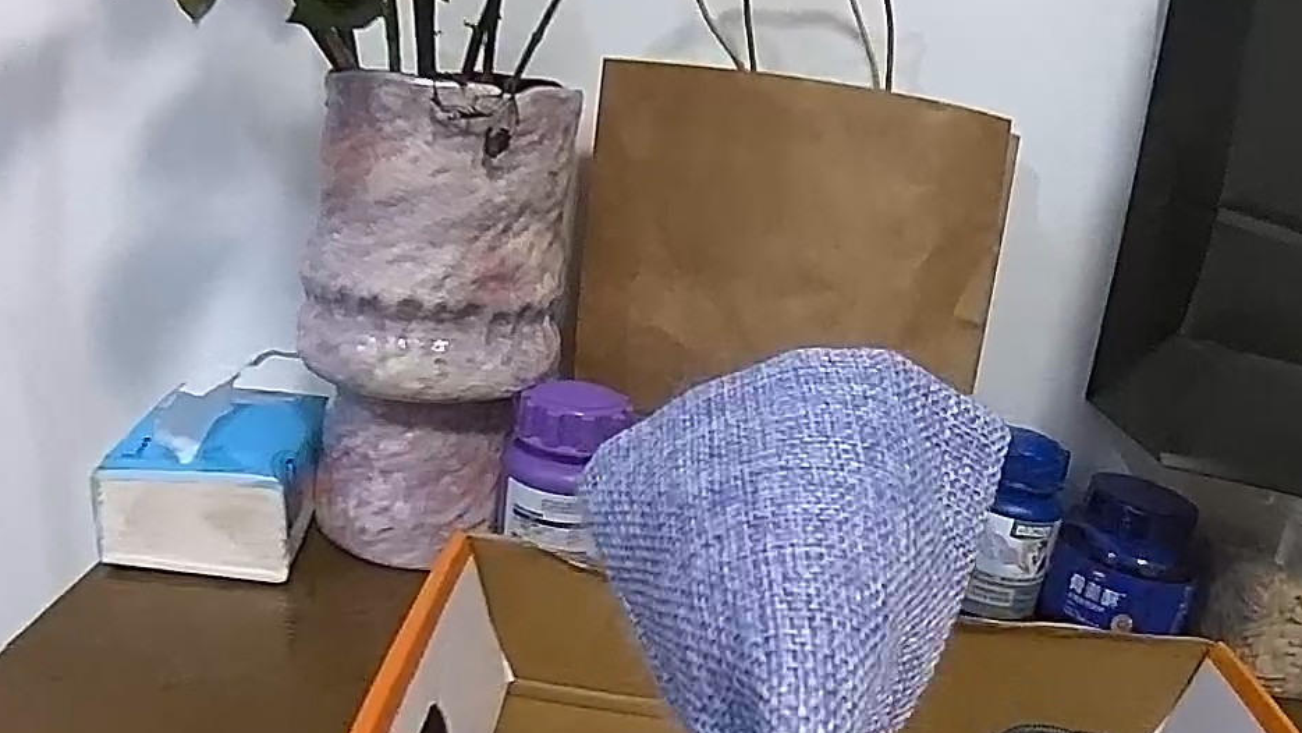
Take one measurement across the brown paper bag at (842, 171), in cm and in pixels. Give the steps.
Actual size ≈ 20.3 cm
Edges: (596, 140), (1008, 193)
Apparent size = √((1008 - 596)² + (193 - 140)²) = 415 px
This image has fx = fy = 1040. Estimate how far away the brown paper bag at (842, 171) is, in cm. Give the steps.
Depth = focal length · actual size / apparent size = 1040 · 20.3 / 415 = 50.9 cm
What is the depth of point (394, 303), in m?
0.423
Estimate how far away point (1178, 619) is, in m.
0.554
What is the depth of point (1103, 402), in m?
0.552
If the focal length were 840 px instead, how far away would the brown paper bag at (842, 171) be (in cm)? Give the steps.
Depth = focal length · actual size / apparent size = 840 · 20.3 / 415 = 41.1 cm
